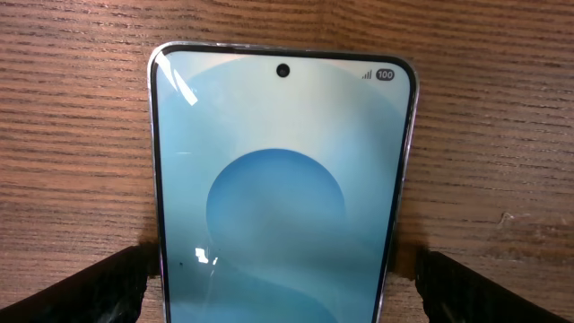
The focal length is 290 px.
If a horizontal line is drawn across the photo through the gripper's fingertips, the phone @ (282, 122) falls above it.
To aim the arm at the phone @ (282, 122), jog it 0.001 meters to the left and 0.045 meters up.
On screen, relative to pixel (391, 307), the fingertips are higher.
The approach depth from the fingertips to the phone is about 0.012 meters.
